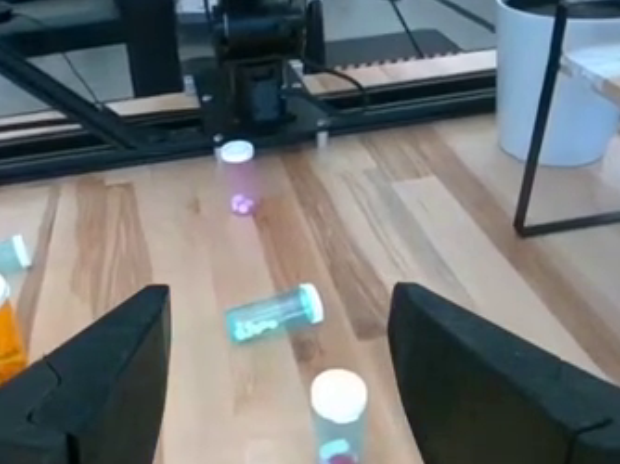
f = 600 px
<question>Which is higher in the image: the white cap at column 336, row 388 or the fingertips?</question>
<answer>The fingertips.</answer>
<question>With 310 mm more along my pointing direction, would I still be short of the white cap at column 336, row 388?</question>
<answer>No.</answer>
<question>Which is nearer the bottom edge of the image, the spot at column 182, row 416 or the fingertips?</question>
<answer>The spot at column 182, row 416.</answer>
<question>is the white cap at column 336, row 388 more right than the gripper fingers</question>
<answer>Yes.</answer>
